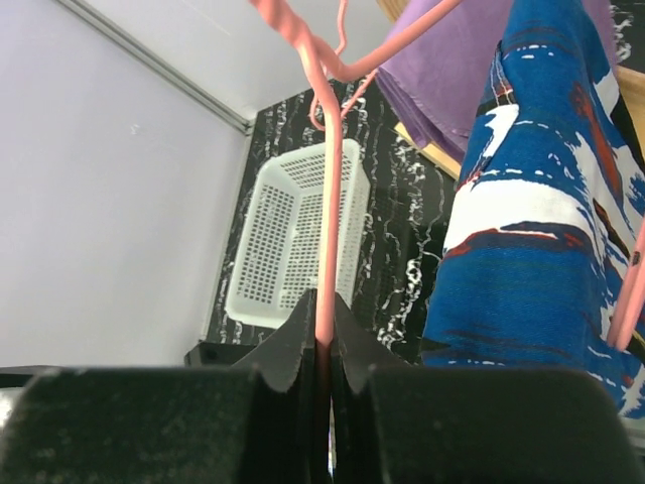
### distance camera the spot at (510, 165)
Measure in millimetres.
Approximately 183 mm

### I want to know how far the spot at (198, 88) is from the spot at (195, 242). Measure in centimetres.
Approximately 42.5 cm

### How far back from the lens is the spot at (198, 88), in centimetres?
Approximately 107.8 cm

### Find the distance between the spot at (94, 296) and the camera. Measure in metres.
Approximately 0.849 m

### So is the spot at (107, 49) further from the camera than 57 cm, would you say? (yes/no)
Yes

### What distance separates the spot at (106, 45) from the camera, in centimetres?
Approximately 90.8 cm

